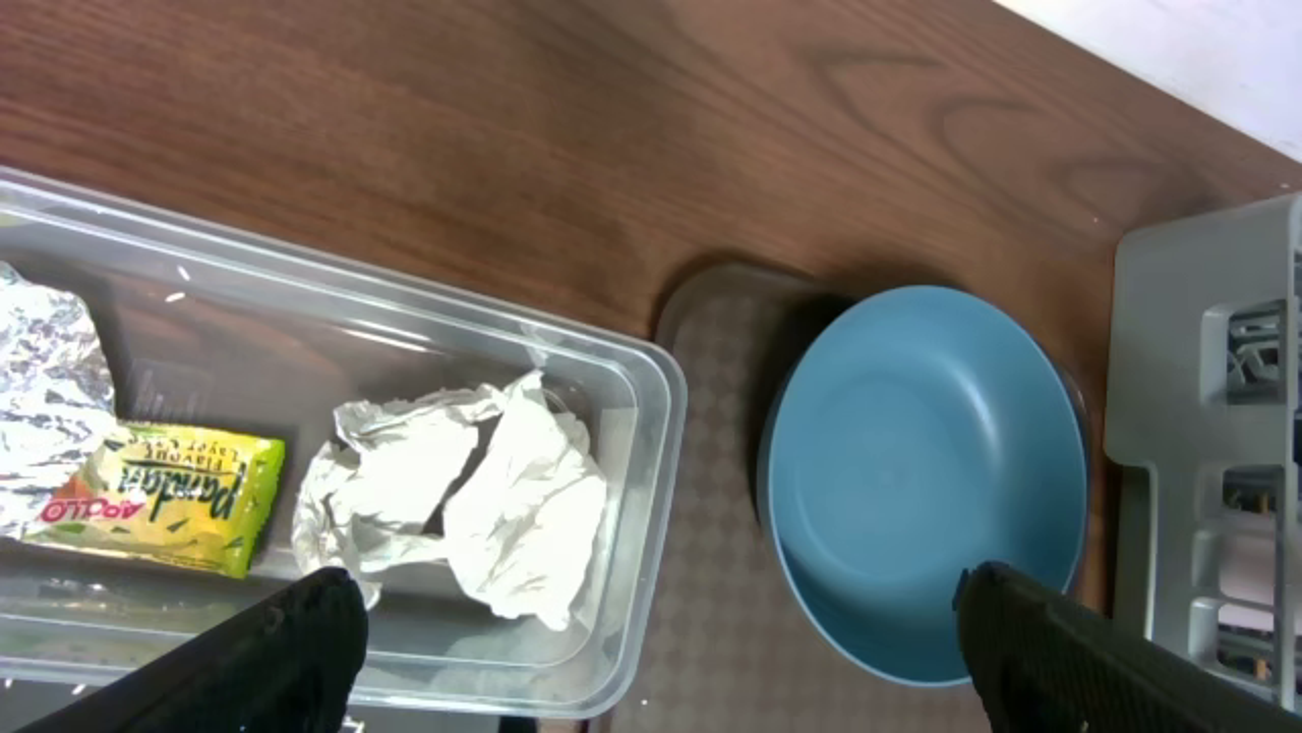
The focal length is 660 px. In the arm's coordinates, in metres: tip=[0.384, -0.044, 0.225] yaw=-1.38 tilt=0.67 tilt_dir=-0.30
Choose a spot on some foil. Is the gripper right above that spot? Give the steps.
Foil: pixel (55, 379)
Spot straight below the gripper: (489, 501)
Gap right in the picture ≈ -0.162 m
Gap up in the picture ≈ 0.046 m
Picture right, in the arm's axes = (cos(yaw), sin(yaw)) = (cos(-1.38), sin(-1.38)) = (0.190, -0.982)
Picture up, in the arm's axes = (-sin(yaw), cos(yaw)) = (0.982, 0.190)
Move = gap right × picture right + gap up × picture up = -0.162 × (0.190, -0.982) + 0.046 × (0.982, 0.190) = (0.014, 0.168) m
Goal = tip + move = (0.384, -0.044) + (0.014, 0.168) = (0.398, 0.124) m
Distance to move = √(0.014² + 0.168²) = 0.169 m
Lined up (within 0.02 m)? 0.169 ≥ 0.02, so no
